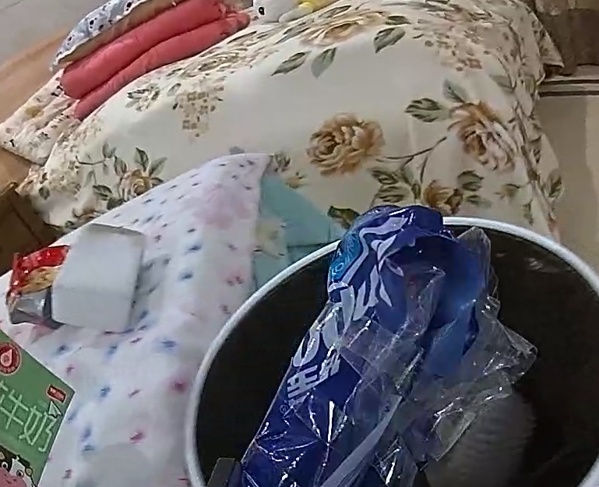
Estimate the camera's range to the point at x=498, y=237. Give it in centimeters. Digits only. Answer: 23.9
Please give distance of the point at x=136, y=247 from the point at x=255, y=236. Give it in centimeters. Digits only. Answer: 10.3
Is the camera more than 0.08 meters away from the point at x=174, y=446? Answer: Yes.
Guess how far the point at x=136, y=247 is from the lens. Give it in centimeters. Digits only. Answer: 30.6
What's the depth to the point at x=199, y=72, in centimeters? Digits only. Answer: 108.8
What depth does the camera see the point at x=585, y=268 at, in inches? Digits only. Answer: 7.5
